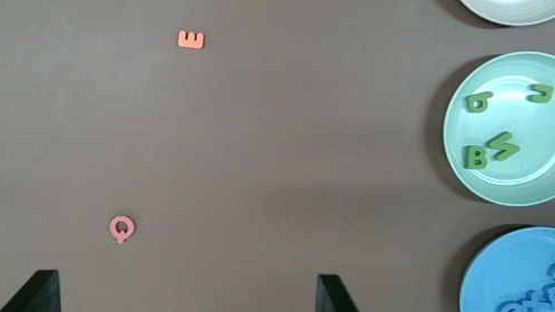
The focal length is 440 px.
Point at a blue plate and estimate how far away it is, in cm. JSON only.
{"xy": [517, 288], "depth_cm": 58.9}
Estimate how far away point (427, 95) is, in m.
0.574
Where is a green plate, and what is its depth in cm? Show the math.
Pixel: (509, 124)
Edges: (508, 54), (508, 204)
Size in pixels = 204 - 54 = 150 px
Real size ≈ 19.4 cm
Depth = focal length * real size / size in pixels = 440 * 19.4 / 150 = 56.9 cm
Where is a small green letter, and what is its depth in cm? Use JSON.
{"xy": [476, 103], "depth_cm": 56.5}
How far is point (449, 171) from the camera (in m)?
0.582
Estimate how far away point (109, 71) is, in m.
0.582
